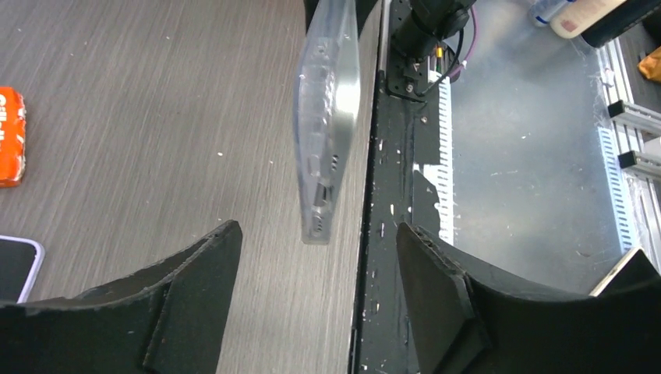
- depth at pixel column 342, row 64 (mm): 93
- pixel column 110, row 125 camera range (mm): 379
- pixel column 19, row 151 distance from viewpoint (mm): 328
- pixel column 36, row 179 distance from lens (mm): 341
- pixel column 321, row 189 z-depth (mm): 103
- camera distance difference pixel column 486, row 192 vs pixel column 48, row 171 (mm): 168
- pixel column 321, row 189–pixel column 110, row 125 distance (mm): 378
